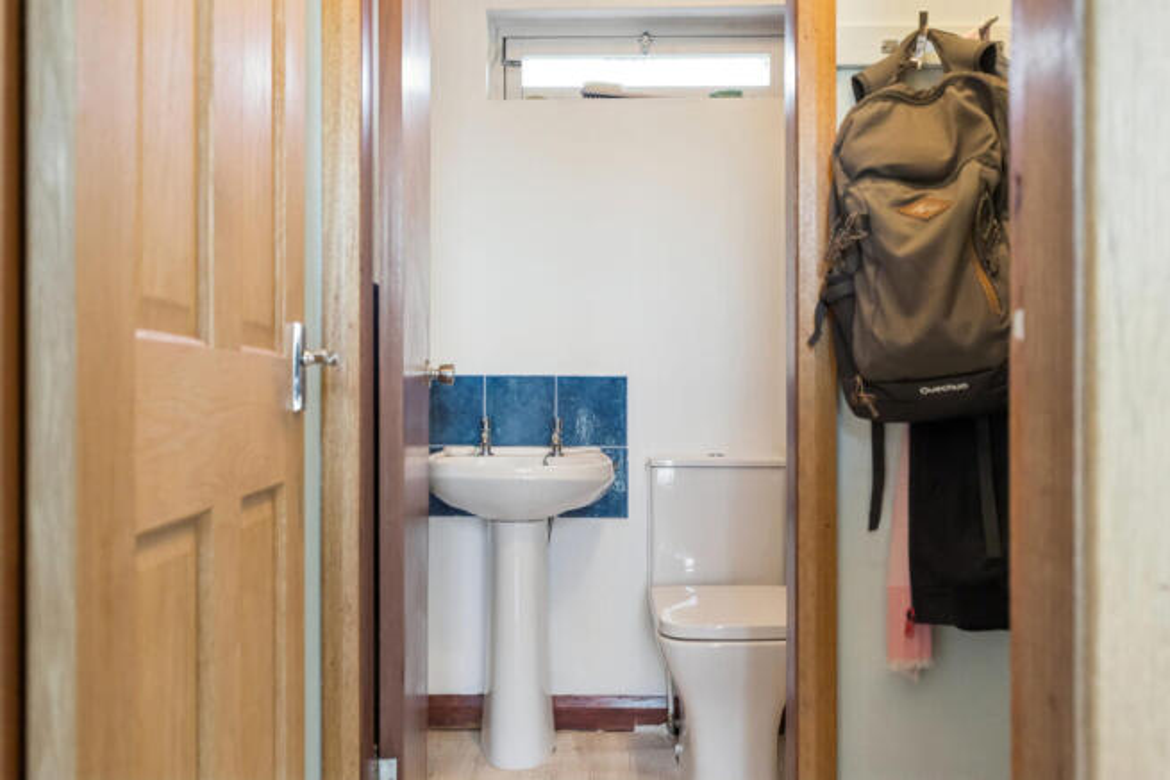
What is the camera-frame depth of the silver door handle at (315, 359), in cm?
138.0
